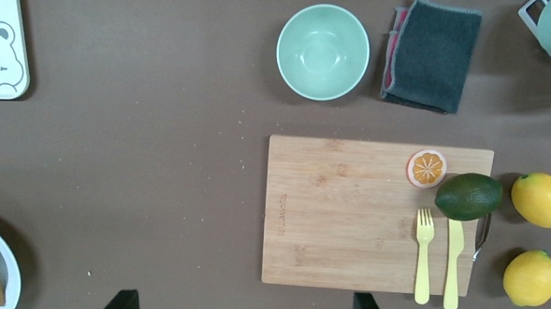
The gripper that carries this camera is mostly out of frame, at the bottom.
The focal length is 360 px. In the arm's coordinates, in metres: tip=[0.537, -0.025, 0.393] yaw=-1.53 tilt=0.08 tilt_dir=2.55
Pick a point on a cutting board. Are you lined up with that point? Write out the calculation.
Cutting board: pixel (342, 203)
Where the gripper would land: (276, 162)
Offset right in the picture ≈ 0.101 m
Offset up in the picture ≈ -0.063 m
Picture right, in the arm's axes = (cos(yaw), sin(yaw)) = (cos(-1.53), sin(-1.53)) = (0.041, -0.999)
Picture up, in the arm's axes = (-sin(yaw), cos(yaw)) = (0.999, 0.041)
Move = offset right × picture right + offset up × picture up = 0.101 × (0.041, -0.999) + (-0.063) × (0.999, 0.041) = (-0.059, -0.103) m
Goal = tip + move = (0.537, -0.025) + (-0.059, -0.103) = (0.478, -0.128) m
Length of the move = √((-0.059)² + (-0.103)²) = 0.119 m
Lined up (within 0.02 m)? 0.119 ≥ 0.02, so no
